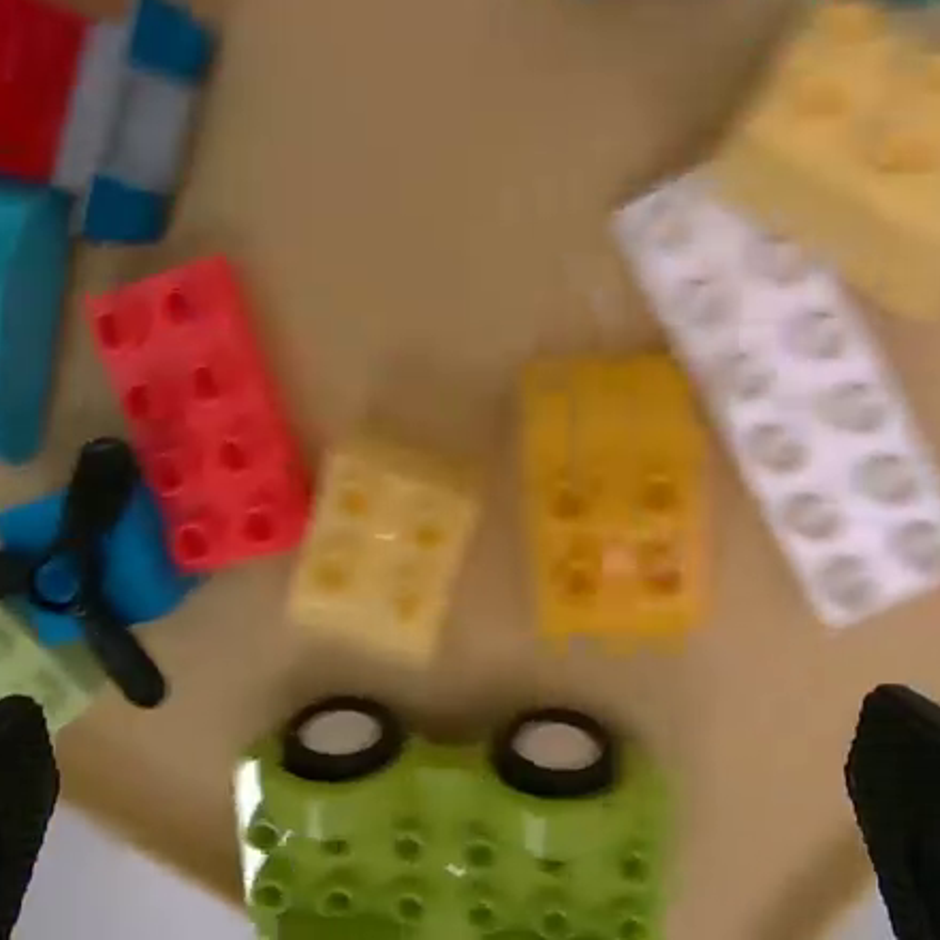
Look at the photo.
(1) If you scanned the image starting at its left edge, which would you reach last, the yellow-orange block @ (616, 498) or the pale yellow block @ (385, 547)?
Solution: the yellow-orange block
(2) After rotating the photo 90 degrees clockwise, is the pale yellow block @ (385, 547) lower or higher than the yellow-orange block @ (616, 498)?
Solution: higher
(3) Were the photo reflected across its horizontal midline, where would the white studded plate @ (797, 396) end up, left or right?
Solution: right
